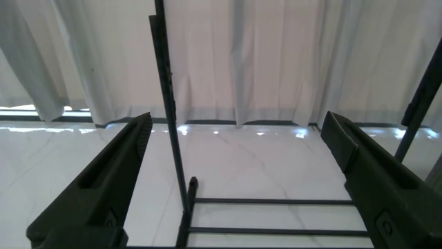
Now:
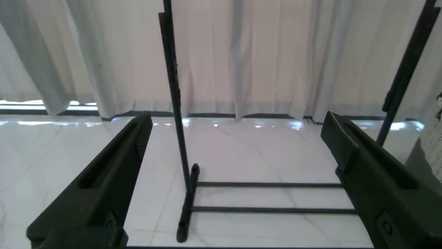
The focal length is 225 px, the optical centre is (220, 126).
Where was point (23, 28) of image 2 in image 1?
[10, 30]
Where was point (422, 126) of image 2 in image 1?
[434, 134]
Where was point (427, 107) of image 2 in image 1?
[439, 114]
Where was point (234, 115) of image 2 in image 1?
[235, 122]
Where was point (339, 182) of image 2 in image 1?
[349, 198]
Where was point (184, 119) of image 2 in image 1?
[181, 125]
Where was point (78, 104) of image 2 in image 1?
[71, 109]
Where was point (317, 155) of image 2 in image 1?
[324, 166]
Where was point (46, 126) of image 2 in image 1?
[38, 132]
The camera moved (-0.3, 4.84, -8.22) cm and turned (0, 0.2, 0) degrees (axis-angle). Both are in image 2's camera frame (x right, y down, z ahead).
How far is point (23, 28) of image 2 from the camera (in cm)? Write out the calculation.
Same point in image 1: (10, 30)
Lens distortion: small
Without the rotation = (10, 30) rotated by (0, -0.2, 0) degrees = (9, 30)
Shift in x = 9 - 23 = -14 px
Pixels from centre = 9 - 220 = -211 px
Depth = (focal length · move right - pixels from centre · move ahead) / shift = (225 · (-0.3) - (-211) · (-8.22)) / (-14) = (-67.5 - 1734.42) / (-14) = -1801.92 / (-14) = 128.7 cm
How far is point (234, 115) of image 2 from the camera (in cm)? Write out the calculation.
Same point in image 1: (235, 122)
Lens distortion: small
Without the rotation = (235, 122) rotated by (0, -0.2, 0) degrees = (234, 122)
Shift in y = 122 - 115 = 7 px, too small to triangulate
Estimated depth ≈ 158.7 cm
